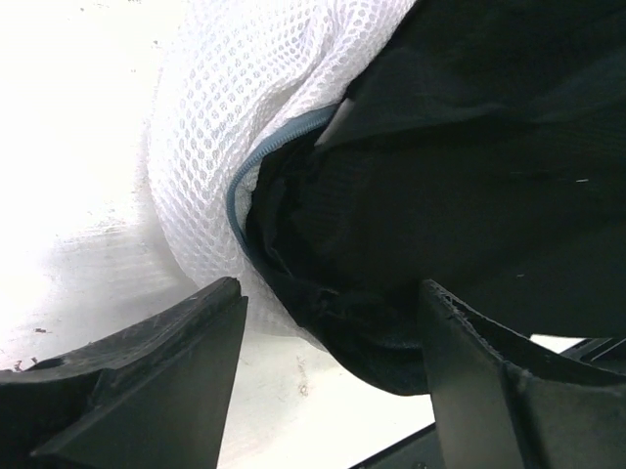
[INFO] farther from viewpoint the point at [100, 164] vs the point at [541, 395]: the point at [100, 164]
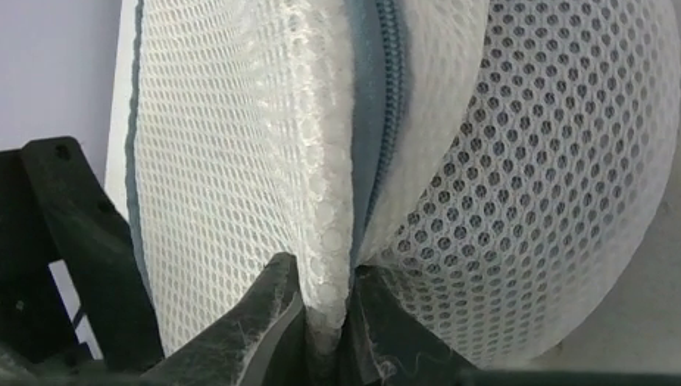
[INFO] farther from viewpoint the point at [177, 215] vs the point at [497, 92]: the point at [177, 215]
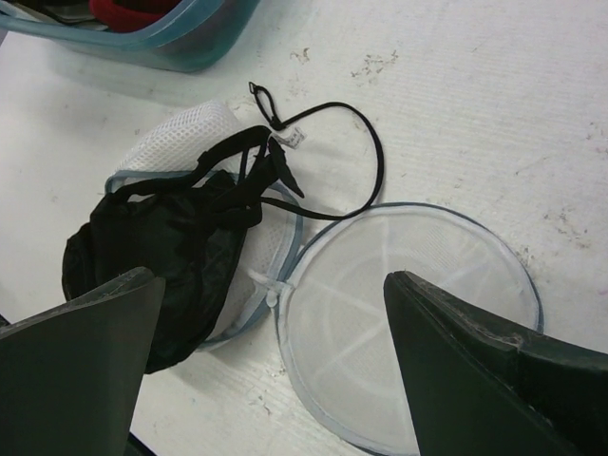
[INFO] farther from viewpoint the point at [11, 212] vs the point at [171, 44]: the point at [11, 212]
